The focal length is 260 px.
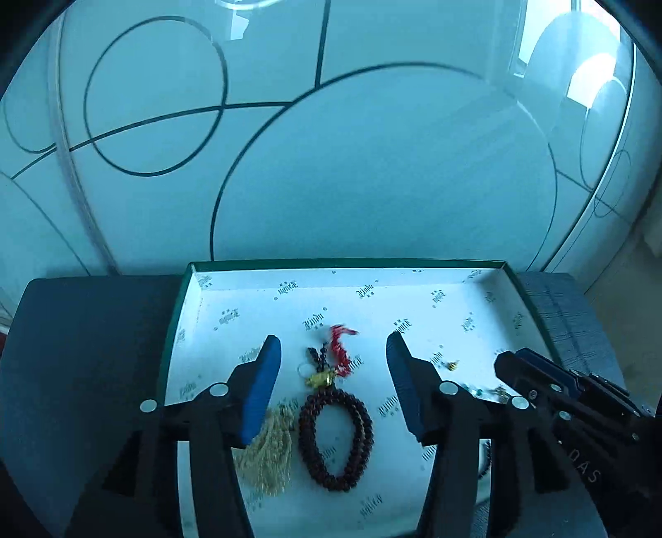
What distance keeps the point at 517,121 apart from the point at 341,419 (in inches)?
12.30

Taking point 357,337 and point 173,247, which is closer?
point 357,337

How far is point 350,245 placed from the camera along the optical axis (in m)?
0.267

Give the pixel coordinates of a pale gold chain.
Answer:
(271, 451)

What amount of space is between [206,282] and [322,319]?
0.349ft

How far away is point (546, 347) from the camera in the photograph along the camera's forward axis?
179 mm

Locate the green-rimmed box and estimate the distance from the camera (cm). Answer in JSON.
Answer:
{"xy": [344, 263], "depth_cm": 21.6}

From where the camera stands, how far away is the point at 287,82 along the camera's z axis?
0.144 metres

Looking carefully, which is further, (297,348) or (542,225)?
(542,225)

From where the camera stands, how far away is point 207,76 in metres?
0.126

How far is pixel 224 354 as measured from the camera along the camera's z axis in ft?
0.568

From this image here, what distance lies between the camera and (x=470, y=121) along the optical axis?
0.174m

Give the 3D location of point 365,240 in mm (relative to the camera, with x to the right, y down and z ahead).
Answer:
(33, -39, 265)

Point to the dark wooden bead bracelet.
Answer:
(336, 443)

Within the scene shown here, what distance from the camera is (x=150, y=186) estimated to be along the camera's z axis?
0.589 ft

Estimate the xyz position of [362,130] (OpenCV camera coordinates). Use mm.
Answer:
(23, -118, 180)

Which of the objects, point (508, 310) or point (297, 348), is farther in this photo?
point (508, 310)

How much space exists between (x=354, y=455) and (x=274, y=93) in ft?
0.840

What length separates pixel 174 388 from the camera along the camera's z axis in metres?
0.135

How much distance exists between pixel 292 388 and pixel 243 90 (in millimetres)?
222
